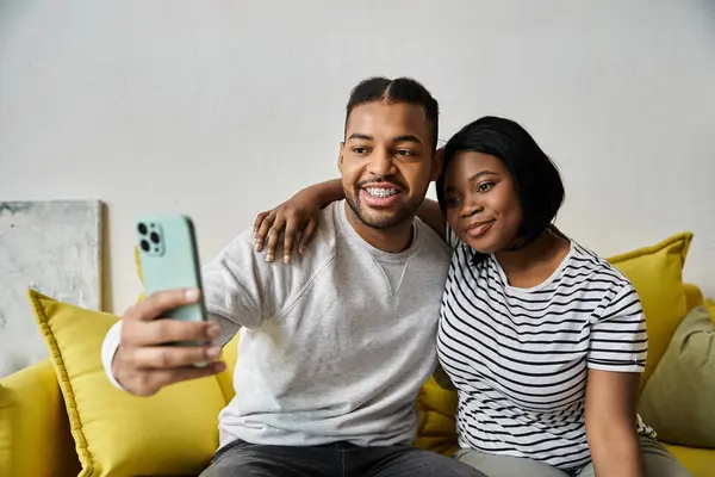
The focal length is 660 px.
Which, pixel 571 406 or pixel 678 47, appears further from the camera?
pixel 678 47

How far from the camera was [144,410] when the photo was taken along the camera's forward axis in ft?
4.78

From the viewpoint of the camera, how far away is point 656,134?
1956mm

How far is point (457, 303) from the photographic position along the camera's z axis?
4.27 feet

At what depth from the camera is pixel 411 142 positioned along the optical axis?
1.24m

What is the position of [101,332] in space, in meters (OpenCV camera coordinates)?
(-0.60, 0.22, 1.54)

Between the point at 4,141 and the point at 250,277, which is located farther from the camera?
the point at 4,141

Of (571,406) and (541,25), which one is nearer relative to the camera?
(571,406)

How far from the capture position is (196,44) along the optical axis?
75.6 inches

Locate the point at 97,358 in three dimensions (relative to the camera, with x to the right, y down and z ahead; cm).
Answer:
(-59, 27, 149)

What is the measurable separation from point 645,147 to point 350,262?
3.75ft

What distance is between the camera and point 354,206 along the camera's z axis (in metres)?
1.25

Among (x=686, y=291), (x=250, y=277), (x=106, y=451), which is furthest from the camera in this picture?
(x=686, y=291)

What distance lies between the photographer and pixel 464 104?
6.41 ft

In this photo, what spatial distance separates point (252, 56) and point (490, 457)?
129cm

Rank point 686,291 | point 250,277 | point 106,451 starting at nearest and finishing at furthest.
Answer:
1. point 250,277
2. point 106,451
3. point 686,291

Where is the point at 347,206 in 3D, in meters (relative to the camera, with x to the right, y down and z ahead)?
(-0.02, -0.06, 1.33)

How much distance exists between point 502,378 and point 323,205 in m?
0.49

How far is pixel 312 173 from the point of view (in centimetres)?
197

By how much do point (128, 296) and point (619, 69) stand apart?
1.61 m

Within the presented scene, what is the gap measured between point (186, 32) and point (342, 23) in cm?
46

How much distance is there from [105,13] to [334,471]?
4.75 ft

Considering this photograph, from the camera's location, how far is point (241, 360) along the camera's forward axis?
1330mm
